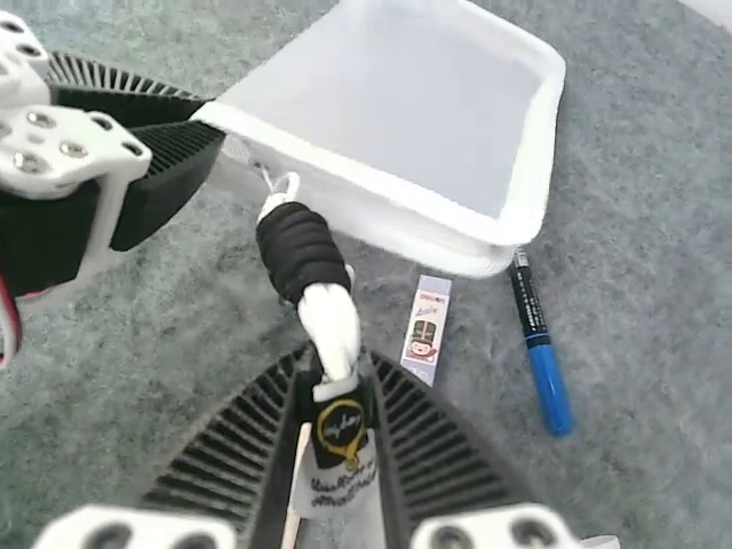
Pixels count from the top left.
What is the Euclidean distance between the blue marker seen at (540, 353) and the small printed eraser seen at (426, 326)? Use a full sentence. Measured point to point, the blue marker seen at (540, 353) and the small printed eraser seen at (426, 326) are 55 mm apart.
Distance of point (190, 483) relative to point (512, 375)? Use a full sentence. The straight-line distance between point (512, 375) and point (190, 483) is 187 mm.
Find the depth of the blue marker seen at (540, 353). Use a full sentence. The blue marker seen at (540, 353) sits 240 mm from the camera.
which of point (494, 519) and the small printed eraser seen at (426, 326) does the camera see from farther away
Use a full sentence. Ranking point (494, 519) and the small printed eraser seen at (426, 326) by depth, the farther comes out as the small printed eraser seen at (426, 326).
Need to know the nearer one: point (190, 483) or point (512, 375). Use a full sentence. Out of point (190, 483) and point (512, 375), closest to the camera is point (190, 483).
In terms of depth, which comes first from the camera: point (463, 506) or point (136, 260)? Use a full sentence. Weighing point (463, 506) against point (136, 260) for camera distance, the nearer is point (463, 506).
